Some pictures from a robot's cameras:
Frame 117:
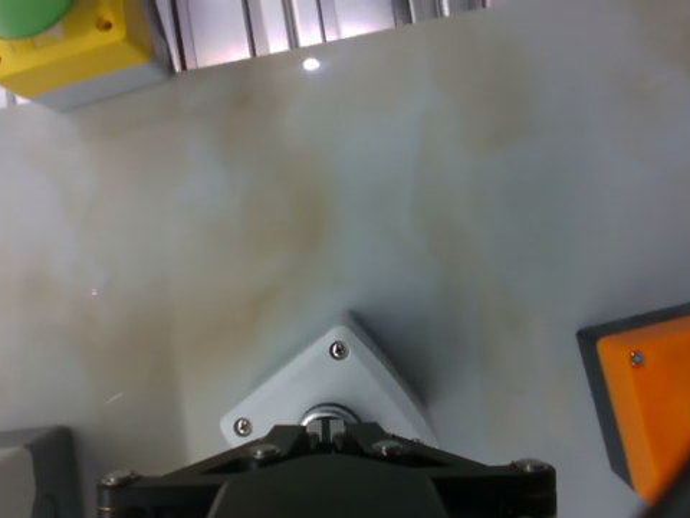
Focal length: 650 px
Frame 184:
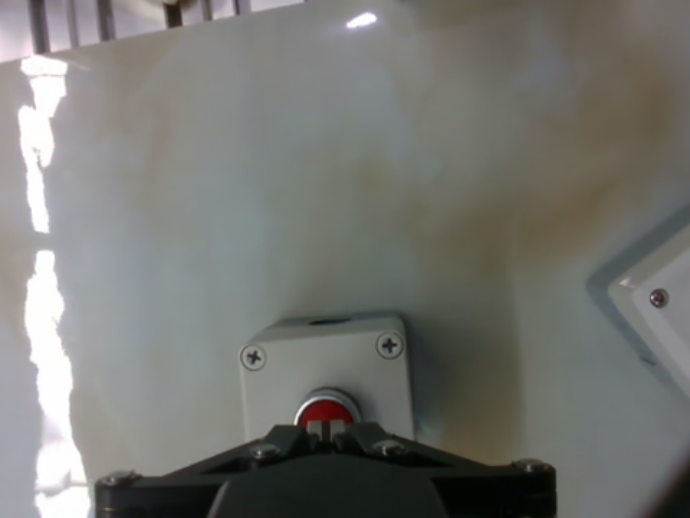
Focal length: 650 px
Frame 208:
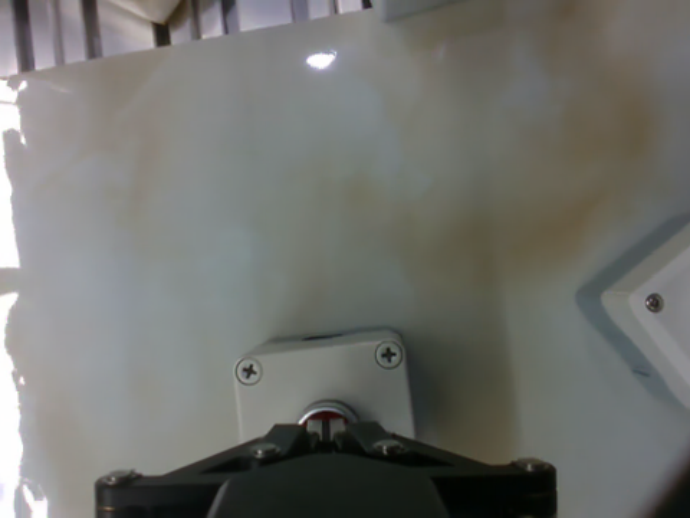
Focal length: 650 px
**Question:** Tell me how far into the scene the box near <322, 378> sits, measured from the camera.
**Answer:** ~0.269 meters

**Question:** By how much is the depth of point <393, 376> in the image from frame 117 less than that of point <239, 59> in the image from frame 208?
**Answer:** 0.084 meters

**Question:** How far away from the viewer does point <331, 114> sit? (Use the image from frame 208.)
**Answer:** ~0.359 meters

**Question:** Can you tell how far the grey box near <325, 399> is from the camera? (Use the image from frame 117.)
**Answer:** ~0.274 meters

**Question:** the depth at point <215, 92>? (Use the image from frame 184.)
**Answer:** ~0.363 meters

